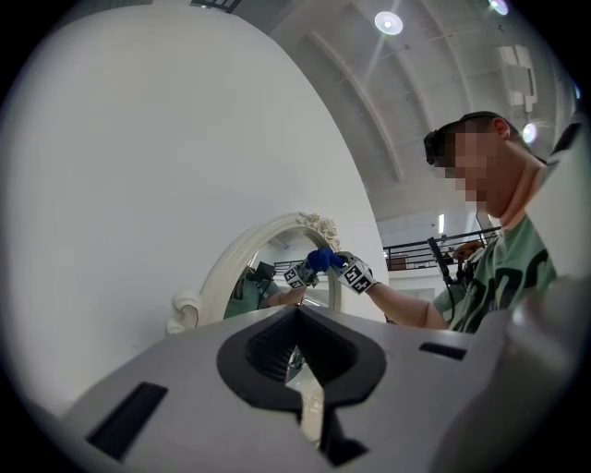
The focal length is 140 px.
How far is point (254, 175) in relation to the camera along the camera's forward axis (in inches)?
15.85

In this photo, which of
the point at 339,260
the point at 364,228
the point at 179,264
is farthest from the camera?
the point at 364,228

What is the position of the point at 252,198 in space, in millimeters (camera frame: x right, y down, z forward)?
(-126, -109, 386)

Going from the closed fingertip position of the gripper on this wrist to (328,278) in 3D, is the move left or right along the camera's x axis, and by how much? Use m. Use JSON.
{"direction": "right", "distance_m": 0.134}

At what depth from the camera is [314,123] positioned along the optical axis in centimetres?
84.9

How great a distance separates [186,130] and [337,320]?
49.7 centimetres

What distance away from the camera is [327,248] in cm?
57.1

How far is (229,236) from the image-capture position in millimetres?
319

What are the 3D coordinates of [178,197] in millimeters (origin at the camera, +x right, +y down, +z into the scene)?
(-256, -84, 246)

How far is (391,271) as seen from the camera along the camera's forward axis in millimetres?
3097

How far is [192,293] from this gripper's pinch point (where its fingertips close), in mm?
234

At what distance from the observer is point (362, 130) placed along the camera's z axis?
136.71 inches

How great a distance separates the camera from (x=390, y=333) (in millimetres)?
59

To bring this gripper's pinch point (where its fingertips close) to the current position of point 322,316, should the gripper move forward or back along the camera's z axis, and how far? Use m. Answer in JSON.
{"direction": "back", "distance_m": 0.022}

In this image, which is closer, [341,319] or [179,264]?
[341,319]

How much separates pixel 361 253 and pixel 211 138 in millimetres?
1040

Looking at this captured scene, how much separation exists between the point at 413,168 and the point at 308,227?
543.3 centimetres

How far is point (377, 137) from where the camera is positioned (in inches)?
135.75

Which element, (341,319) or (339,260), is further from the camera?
(339,260)

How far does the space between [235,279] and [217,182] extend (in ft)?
0.799

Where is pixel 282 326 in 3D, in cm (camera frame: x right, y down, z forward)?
(-1.0, 6.4, 8.8)

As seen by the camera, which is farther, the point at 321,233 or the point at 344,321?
the point at 321,233

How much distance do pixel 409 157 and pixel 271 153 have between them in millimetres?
5311

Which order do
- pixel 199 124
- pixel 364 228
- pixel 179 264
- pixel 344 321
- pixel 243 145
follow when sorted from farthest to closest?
pixel 364 228
pixel 243 145
pixel 199 124
pixel 179 264
pixel 344 321

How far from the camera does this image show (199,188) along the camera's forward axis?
0.926 feet

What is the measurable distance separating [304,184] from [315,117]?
78.2cm

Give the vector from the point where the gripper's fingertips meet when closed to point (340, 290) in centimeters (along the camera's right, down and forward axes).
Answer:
(18.2, 18.4, 45.6)
